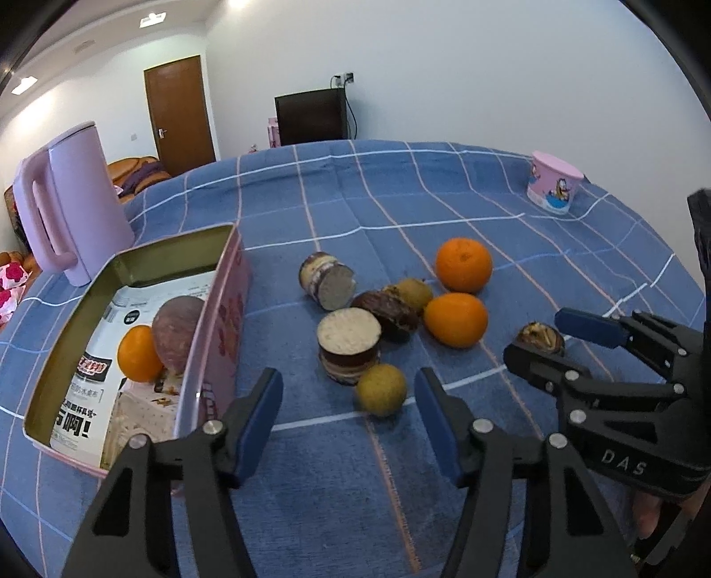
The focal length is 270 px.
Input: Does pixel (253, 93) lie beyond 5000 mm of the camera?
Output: no
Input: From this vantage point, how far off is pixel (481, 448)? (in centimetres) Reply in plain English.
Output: From the lens, pixel (481, 448) is about 6 cm away.
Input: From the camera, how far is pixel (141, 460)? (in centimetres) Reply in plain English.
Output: From where the picture was taken, pixel (141, 460) is about 5 cm away.
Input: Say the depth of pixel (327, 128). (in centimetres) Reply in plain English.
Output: Pixel (327, 128) is at a depth of 144 cm.
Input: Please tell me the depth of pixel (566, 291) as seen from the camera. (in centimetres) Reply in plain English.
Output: Looking through the camera, pixel (566, 291) is about 19 cm away.
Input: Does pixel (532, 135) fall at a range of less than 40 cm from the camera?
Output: no
